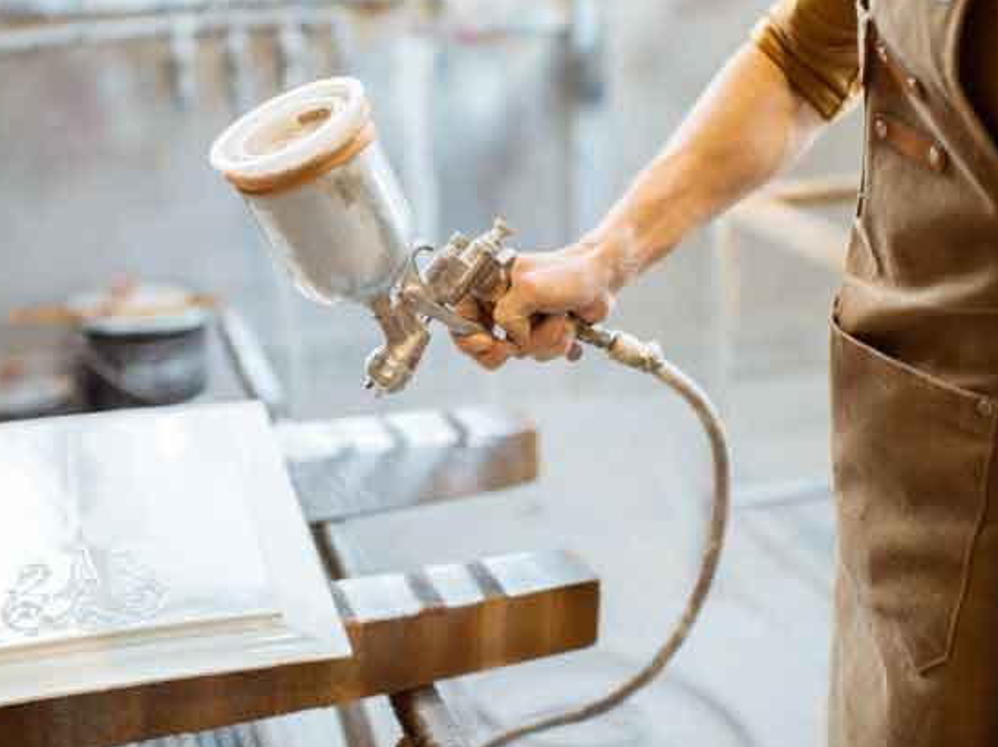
The apron pocket lies at roughly 130 cm from the camera.
From the look of it, the gravity feed paint cup located at 320,189 is 122 cm from the camera.
The apron pocket located at 905,494 and the gravity feed paint cup located at 320,189 sit about 44 cm from each other.
Measured from the camera, the point at 106,552 is 136 cm away.
The z-distance from the camera to the point at 267,134 is 128 cm.
The Euclidean distance from the point at 377,229 to the point at 106,552 measures 31 cm.
The camera sees the point at 377,229 at a depth of 127 cm.
